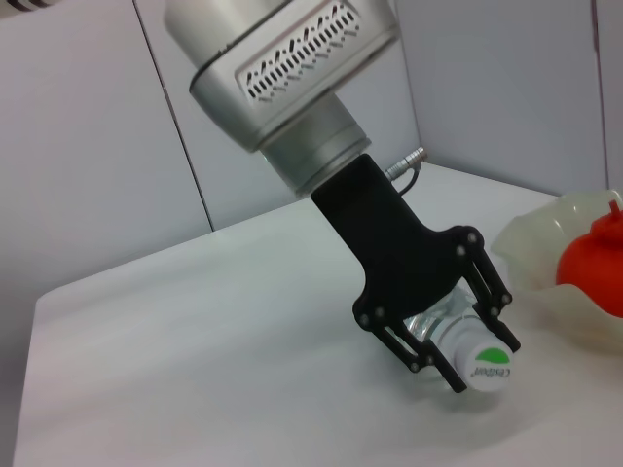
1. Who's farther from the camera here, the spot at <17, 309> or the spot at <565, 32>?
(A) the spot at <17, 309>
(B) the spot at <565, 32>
(A) the spot at <17, 309>
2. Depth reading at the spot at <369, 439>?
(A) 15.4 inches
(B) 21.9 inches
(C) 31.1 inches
(A) 15.4 inches
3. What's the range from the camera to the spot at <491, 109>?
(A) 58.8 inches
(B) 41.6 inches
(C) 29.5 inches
(C) 29.5 inches
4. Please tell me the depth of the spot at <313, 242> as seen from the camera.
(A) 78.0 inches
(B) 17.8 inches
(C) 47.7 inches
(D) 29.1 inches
(D) 29.1 inches
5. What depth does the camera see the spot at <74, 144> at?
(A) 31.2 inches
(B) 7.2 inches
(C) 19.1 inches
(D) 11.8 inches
(A) 31.2 inches
